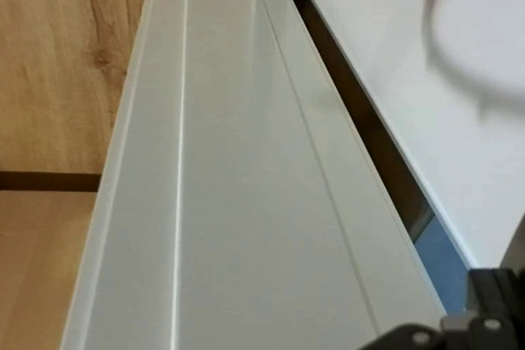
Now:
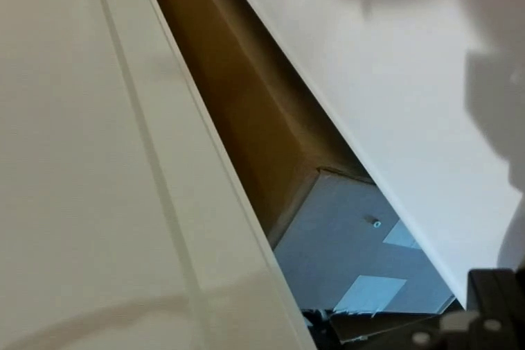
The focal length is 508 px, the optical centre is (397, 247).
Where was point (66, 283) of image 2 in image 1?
[259, 246]
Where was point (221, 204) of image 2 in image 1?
[372, 203]
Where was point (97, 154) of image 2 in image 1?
[279, 159]
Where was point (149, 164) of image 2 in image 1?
[317, 169]
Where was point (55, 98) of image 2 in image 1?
[248, 118]
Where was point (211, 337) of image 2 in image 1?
[367, 300]
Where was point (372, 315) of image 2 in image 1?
hidden
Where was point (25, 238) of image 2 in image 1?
[230, 213]
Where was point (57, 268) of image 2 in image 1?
[252, 235]
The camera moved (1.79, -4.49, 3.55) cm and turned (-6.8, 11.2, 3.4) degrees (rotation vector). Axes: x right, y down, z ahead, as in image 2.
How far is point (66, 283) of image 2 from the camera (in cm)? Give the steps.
Same point in image 1: (259, 246)
Lens distortion: small
With the camera's turn undone = (259, 246) rotated by (6.8, -11.2, -3.4) degrees = (142, 195)
Parallax in y = 195 − 283 = -88 px
Pixels from centre = 195 − 247 = -52 px
Depth = (focal length × move down − pixels from centre × move ahead) / parallax = (508 × (-4.49) − (-52) × 3.55) / (-88) = (-2280.92 − (-184.6)) / (-88) = -2096.32 / (-88) = 23.8 cm
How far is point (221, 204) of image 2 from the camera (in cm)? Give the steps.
Same point in image 1: (372, 203)
Lens distortion: small
With the camera's turn undone = (372, 203) rotated by (6.8, -11.2, -3.4) degrees = (264, 144)
Parallax in y = 144 − 204 = -60 px
Pixels from centre = 144 − 247 = -103 px
Depth = (focal length × move down − pixels from centre × move ahead) / parallax = (508 × (-4.49) − (-103) × 3.55) / (-60) = (-2280.92 − (-365.65)) / (-60) = -1915.27 / (-60) = 31.9 cm
